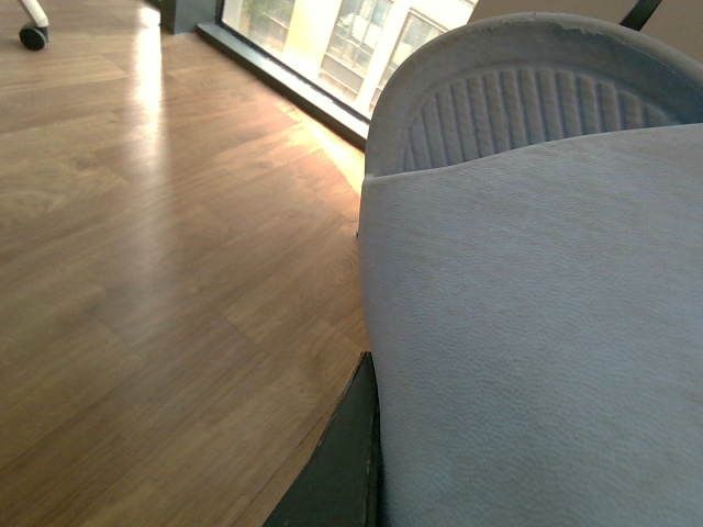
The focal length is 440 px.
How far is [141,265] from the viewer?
75.6cm

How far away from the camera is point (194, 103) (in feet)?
3.884

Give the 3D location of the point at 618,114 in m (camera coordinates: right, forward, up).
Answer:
(0.065, 0.106, 0.038)

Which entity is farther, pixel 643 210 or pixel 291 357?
pixel 291 357

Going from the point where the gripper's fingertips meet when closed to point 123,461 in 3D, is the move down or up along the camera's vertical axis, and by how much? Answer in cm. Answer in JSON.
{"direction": "down", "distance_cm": 22.1}

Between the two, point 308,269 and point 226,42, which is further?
point 226,42

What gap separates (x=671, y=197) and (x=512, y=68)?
0.051 metres

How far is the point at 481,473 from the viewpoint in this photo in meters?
0.060

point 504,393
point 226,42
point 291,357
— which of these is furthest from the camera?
point 226,42

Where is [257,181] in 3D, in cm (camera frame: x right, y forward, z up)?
(-22.4, 104.1, 20.7)

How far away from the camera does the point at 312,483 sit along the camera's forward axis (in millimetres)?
62

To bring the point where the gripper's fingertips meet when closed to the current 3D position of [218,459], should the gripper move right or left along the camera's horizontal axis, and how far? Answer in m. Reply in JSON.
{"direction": "left", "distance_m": 0.187}

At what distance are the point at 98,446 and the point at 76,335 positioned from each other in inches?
6.87

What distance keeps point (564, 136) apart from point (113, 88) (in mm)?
1259

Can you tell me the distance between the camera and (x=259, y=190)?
102.1 cm

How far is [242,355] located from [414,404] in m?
0.665

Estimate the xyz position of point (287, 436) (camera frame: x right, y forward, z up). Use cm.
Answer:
(-9.4, 63.5, -24.4)

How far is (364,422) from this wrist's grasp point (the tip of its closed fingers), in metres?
0.031

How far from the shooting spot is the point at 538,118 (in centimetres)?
10.9

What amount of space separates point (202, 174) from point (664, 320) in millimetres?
1023

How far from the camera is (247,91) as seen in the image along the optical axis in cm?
134.5

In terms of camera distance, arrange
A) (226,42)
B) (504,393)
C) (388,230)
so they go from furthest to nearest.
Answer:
1. (226,42)
2. (388,230)
3. (504,393)

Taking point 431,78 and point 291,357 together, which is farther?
point 291,357

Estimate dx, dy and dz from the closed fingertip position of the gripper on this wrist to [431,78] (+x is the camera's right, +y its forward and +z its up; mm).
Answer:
(12, 11, 71)

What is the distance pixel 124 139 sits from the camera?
975mm

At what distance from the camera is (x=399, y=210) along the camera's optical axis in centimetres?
9.0

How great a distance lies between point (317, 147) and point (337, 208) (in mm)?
274
